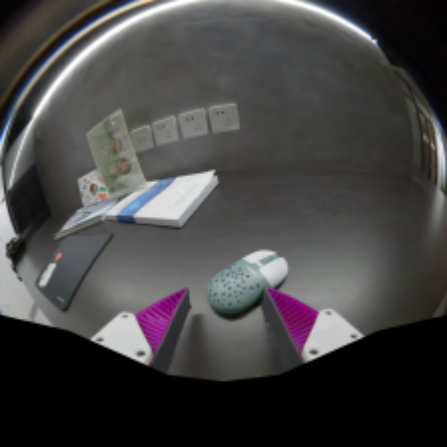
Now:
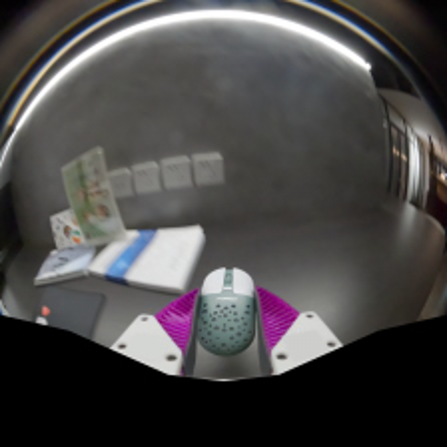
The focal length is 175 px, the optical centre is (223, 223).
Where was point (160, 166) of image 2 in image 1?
[178, 118]
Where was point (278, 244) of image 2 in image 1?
[294, 189]
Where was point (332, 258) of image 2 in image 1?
[352, 207]
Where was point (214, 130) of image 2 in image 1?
[226, 82]
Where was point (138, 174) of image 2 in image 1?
[157, 128]
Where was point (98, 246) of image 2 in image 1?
[120, 197]
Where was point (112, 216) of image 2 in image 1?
[134, 169]
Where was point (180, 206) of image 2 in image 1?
[198, 155]
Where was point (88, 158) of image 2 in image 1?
[110, 120]
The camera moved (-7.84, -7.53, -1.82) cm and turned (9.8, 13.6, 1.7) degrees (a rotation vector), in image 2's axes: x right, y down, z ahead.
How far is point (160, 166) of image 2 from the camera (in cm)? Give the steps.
In image 1: (178, 118)
Lens distortion: too large to triangulate
Estimated depth: about 50.6 cm
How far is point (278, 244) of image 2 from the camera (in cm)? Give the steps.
In image 1: (294, 189)
Lens distortion: too large to triangulate
Estimated depth: about 47.4 cm
